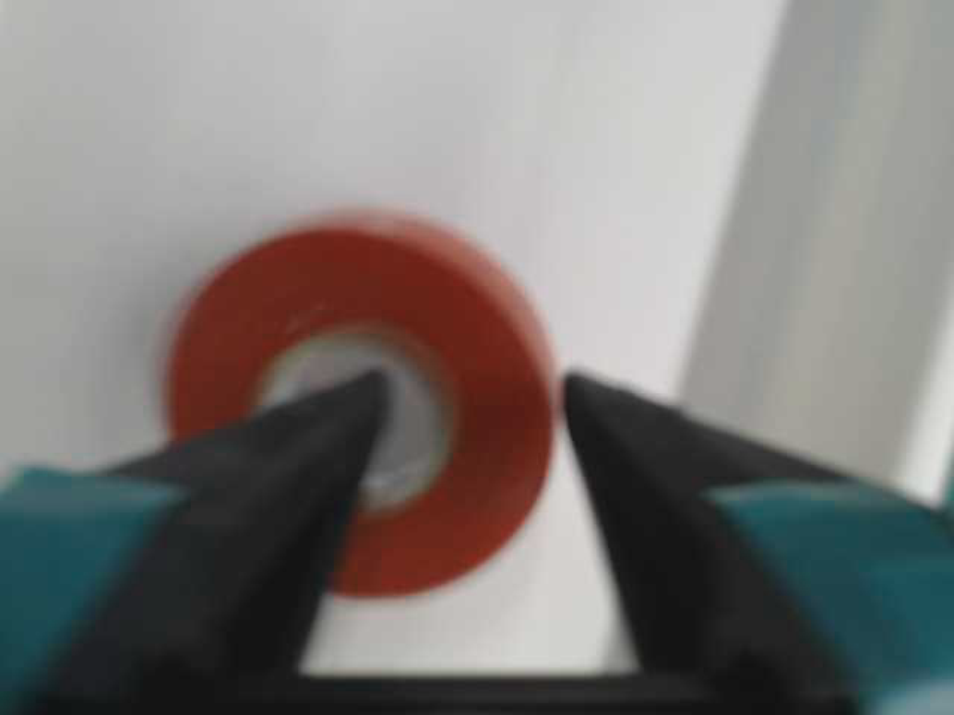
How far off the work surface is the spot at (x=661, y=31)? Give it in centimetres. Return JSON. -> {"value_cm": 0.0}
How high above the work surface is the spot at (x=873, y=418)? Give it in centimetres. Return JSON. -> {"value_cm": 2.9}
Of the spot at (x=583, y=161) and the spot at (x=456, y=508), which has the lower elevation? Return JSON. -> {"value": "spot at (x=583, y=161)"}
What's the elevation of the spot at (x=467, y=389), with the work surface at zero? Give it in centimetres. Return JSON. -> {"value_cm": 2.5}
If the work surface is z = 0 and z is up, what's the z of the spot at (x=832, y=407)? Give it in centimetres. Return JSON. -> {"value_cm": 1.9}
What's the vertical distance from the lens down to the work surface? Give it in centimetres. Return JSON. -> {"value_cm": 20.1}
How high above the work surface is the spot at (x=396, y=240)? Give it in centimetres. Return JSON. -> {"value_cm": 2.6}
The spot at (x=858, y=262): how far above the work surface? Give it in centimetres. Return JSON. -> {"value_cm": 1.5}
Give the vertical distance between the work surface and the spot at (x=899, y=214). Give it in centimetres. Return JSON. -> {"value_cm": 2.1}
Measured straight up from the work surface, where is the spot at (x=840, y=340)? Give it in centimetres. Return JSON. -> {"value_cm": 1.6}
